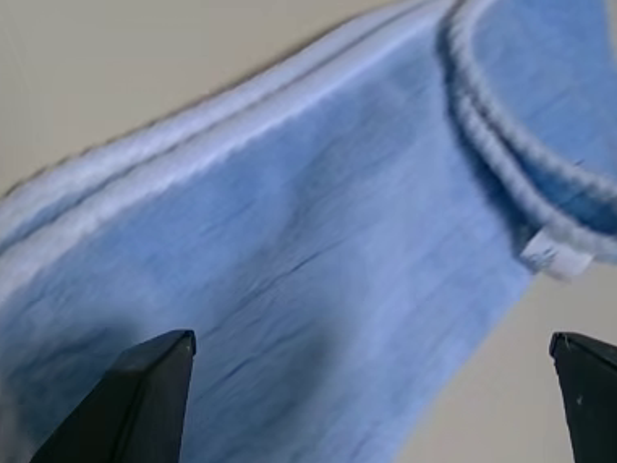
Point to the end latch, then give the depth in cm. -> no end latch visible
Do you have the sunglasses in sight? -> nope
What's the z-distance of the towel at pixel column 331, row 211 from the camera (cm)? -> approx. 19.2 cm
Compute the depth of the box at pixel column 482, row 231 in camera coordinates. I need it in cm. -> not in this picture
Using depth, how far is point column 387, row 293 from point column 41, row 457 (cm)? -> approx. 13.4 cm
